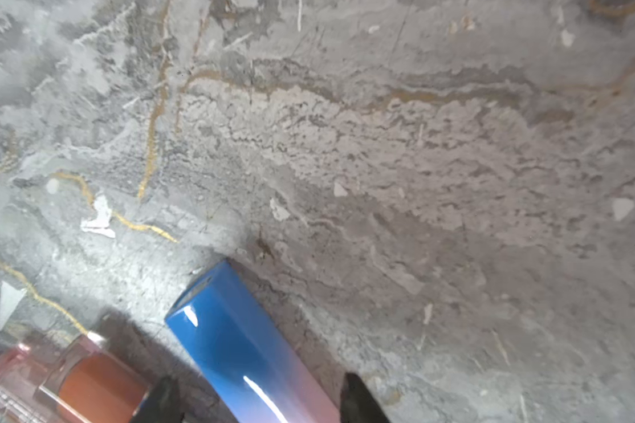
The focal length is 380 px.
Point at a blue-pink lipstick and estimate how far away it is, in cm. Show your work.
Pixel: (241, 352)
Edge pixels: (234, 415), (303, 363)
Apparent span = sqrt((303 - 234)^2 + (415 - 363)^2) = 86 px
Real span ≈ 2.5 cm
Distance from the camera = focal length * real span / apparent span = 380 * 2.5 / 86 = 11.0 cm
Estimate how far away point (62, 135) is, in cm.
12.7
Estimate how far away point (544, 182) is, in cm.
10.8
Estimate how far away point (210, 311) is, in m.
0.107
